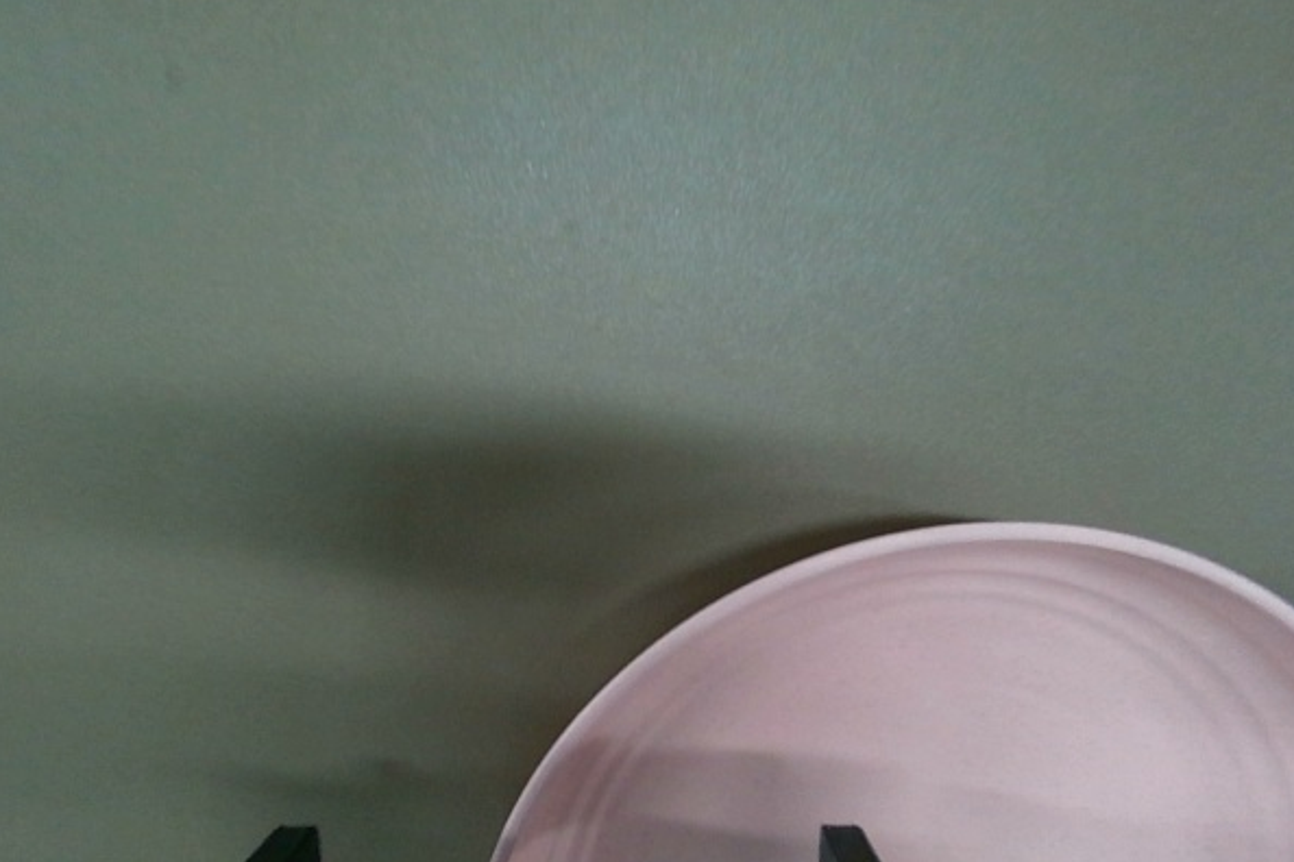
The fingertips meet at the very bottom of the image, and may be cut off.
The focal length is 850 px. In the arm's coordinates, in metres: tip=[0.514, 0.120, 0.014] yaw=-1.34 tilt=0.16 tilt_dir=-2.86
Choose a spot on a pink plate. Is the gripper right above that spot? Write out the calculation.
Pink plate: pixel (1061, 717)
Where the gripper would land: (574, 819)
Gap right in the image ≈ 0.101 m
Gap up in the image ≈ 0.016 m
Image right, in the arm's axes = (cos(yaw), sin(yaw)) = (cos(-1.34), sin(-1.34)) = (0.229, -0.973)
Image up, in the arm's axes = (-sin(yaw), cos(yaw)) = (0.973, 0.229)
Move = gap right × image right + gap up × image up = 0.101 × (0.229, -0.973) + 0.016 × (0.973, 0.229) = (0.039, -0.095) m
Target = tip + move = (0.514, 0.120) + (0.039, -0.095) = (0.553, 0.025) m
Distance to move = √(0.039² + (-0.095)²) = 0.103 m
Lined up (within 0.02 m)? 0.103 ≥ 0.02, so no
